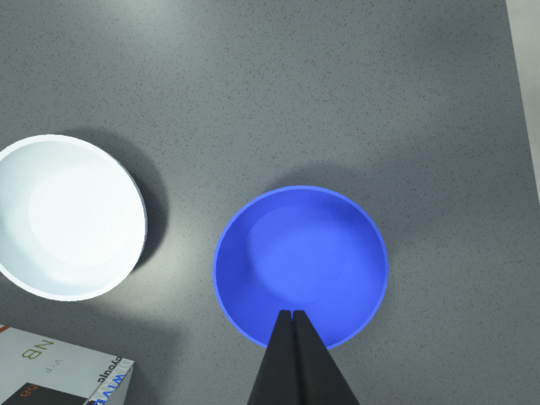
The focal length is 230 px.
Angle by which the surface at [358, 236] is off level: 61 degrees
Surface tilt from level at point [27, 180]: 28 degrees
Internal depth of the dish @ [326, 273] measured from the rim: 35 millimeters
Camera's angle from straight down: 7 degrees
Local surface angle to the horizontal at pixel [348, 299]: 62 degrees
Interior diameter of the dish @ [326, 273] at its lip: 117 millimeters
